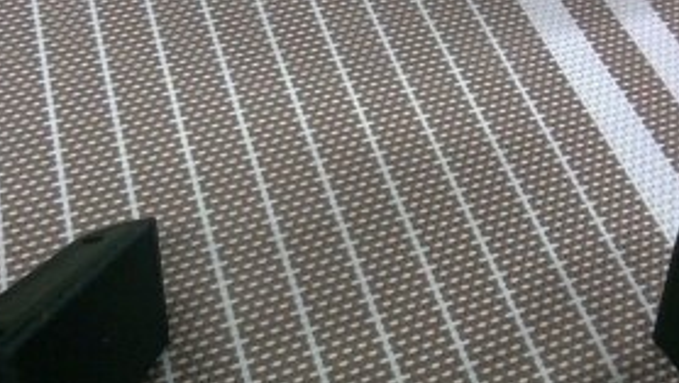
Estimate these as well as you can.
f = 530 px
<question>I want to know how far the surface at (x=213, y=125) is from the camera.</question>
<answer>~118 millimetres</answer>
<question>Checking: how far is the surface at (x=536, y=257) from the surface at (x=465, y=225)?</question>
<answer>~15 millimetres</answer>
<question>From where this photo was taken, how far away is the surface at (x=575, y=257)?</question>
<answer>~105 millimetres</answer>
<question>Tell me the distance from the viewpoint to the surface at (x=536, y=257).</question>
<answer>~104 millimetres</answer>
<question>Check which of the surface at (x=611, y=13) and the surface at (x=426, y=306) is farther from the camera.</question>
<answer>the surface at (x=611, y=13)</answer>
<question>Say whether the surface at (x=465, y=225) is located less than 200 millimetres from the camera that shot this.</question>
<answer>yes</answer>
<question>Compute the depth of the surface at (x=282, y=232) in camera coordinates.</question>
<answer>~106 millimetres</answer>
